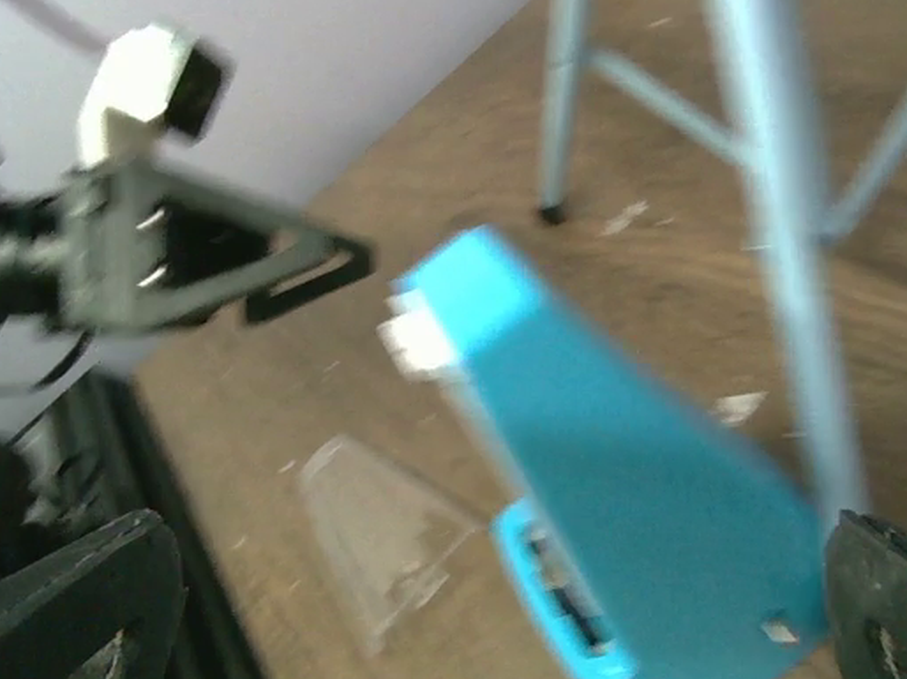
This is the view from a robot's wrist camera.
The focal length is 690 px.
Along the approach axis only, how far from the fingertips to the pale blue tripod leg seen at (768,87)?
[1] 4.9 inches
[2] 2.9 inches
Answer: 1
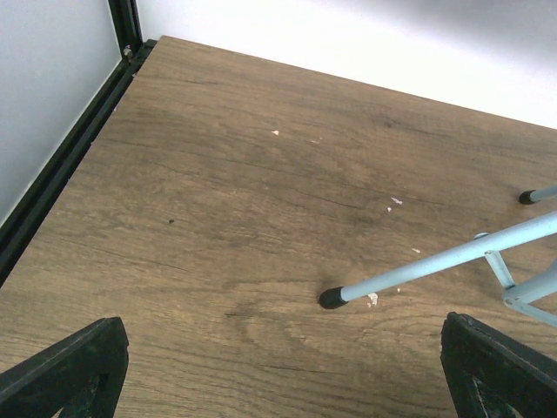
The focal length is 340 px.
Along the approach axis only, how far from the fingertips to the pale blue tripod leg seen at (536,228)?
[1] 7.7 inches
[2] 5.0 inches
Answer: 2
